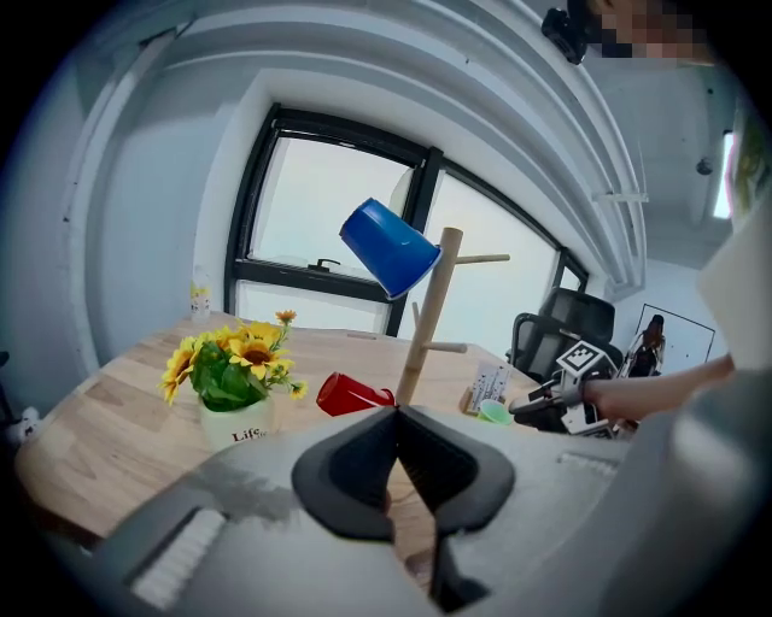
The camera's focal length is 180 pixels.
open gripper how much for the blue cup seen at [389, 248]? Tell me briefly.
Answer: 52 mm wide.
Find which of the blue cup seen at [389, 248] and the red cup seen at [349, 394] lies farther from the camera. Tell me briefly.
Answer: The red cup, I'd say.
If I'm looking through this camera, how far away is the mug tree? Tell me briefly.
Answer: The mug tree sits about 185 mm away.
